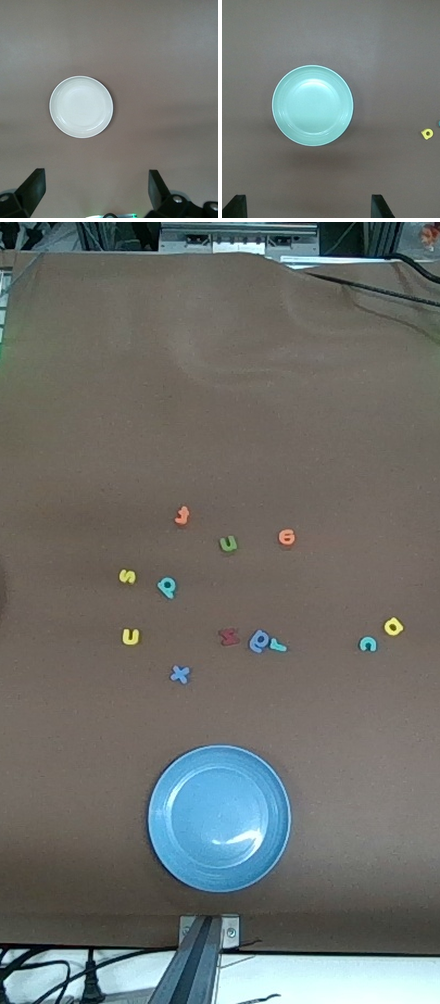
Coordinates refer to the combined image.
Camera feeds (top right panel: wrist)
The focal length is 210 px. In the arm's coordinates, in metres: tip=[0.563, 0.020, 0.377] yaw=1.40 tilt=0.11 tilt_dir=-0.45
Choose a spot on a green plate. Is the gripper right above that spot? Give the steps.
Green plate: pixel (313, 106)
Spot straight below the gripper: (323, 114)
Offset right in the picture ≈ -0.025 m
Offset up in the picture ≈ 0.023 m
Picture right, in the arm's axes = (cos(yaw), sin(yaw)) = (cos(1.40), sin(1.40)) = (0.170, 0.985)
Picture up, in the arm's axes = (-sin(yaw), cos(yaw)) = (-0.985, 0.170)
Move = offset right · picture right + offset up · picture up = -0.025 · (0.170, 0.985) + 0.023 · (-0.985, 0.170) = (-0.027, -0.021) m
Target = tip + move = (0.563, 0.020) + (-0.027, -0.021) = (0.536, -0.001) m
Distance to move = √((-0.027)² + (-0.021)²) = 0.034 m
Lined up (within 0.02 m)? 0.034 ≥ 0.02, so no
